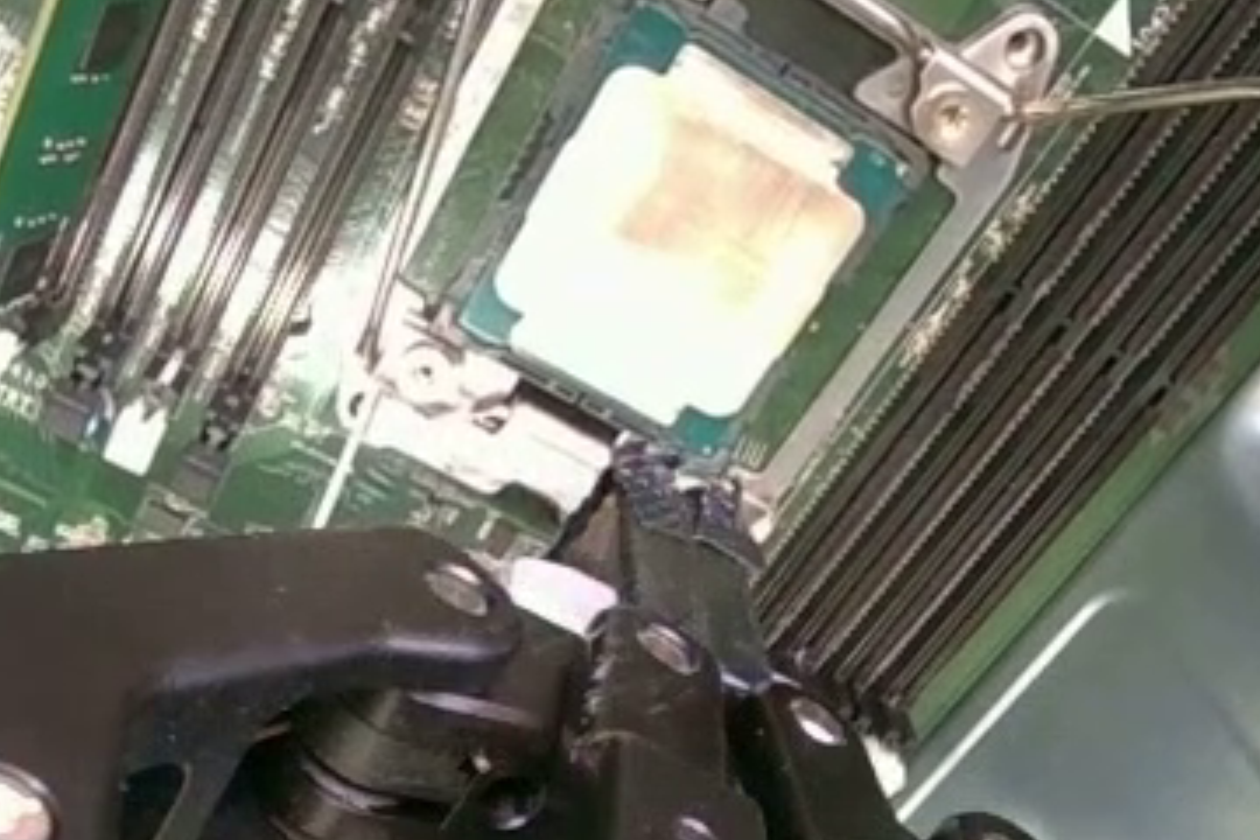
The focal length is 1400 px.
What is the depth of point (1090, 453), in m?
0.221
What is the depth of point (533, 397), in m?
0.216
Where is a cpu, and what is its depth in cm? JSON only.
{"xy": [684, 232], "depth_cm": 19.8}
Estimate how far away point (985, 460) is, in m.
0.226
